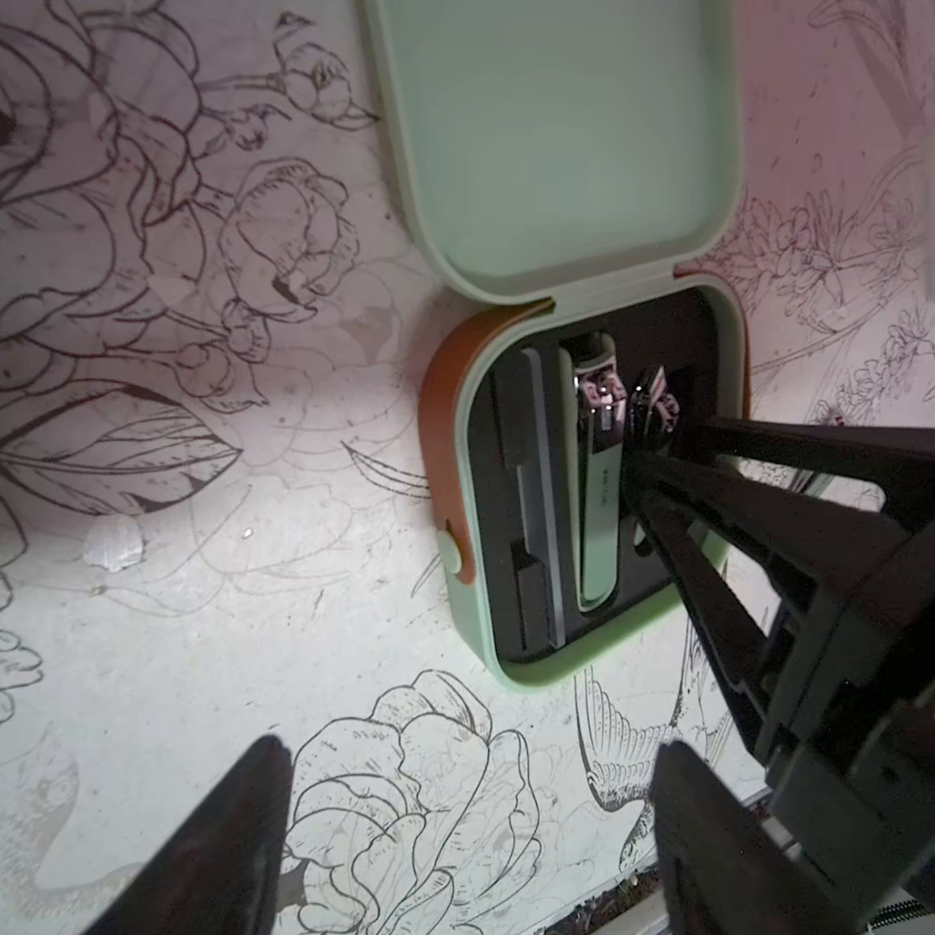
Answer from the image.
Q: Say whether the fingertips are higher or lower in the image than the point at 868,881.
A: higher
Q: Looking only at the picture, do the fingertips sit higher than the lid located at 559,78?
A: no
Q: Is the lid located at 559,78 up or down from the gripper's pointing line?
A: up
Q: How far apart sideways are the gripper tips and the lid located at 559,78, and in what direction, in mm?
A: 21 right
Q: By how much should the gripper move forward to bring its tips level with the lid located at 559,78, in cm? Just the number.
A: 10.9
